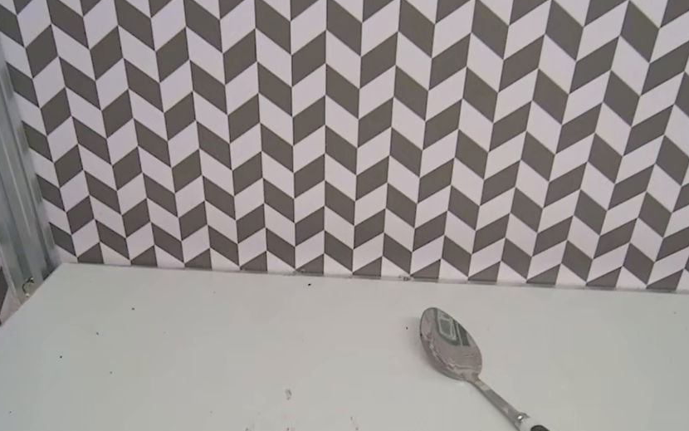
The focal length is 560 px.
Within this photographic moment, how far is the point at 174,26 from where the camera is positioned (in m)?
0.43

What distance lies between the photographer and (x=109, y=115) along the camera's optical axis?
455 mm

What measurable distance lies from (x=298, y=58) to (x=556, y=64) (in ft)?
0.62

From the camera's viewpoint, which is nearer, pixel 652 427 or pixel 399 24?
pixel 652 427

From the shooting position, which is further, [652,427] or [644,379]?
[644,379]

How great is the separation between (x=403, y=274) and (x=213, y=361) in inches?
8.04

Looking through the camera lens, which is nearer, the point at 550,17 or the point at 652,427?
the point at 652,427

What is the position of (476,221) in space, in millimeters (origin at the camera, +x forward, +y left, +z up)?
(482, -106, -9)

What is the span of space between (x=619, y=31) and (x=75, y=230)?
17.92 inches

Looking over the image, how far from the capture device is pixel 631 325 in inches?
15.72

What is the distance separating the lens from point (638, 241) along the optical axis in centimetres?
49.3

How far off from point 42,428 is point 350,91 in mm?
313

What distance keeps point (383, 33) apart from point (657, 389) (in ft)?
0.94

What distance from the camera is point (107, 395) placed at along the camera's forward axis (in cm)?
30.4

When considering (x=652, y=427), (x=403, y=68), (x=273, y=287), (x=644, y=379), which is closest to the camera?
(x=652, y=427)

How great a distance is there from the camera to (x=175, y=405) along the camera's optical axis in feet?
0.99

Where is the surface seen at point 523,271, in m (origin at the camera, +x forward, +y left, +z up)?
(0.494, -0.149, -0.048)

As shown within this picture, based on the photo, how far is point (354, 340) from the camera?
36.6 centimetres

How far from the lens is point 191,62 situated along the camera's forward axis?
443 millimetres

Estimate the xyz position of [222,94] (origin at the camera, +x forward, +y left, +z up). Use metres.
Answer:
(0.453, 0.099, 0.087)

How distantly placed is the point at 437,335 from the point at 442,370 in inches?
0.92

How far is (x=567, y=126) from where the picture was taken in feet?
1.53

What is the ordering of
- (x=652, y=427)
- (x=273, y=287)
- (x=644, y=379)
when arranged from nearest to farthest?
(x=652, y=427) < (x=644, y=379) < (x=273, y=287)
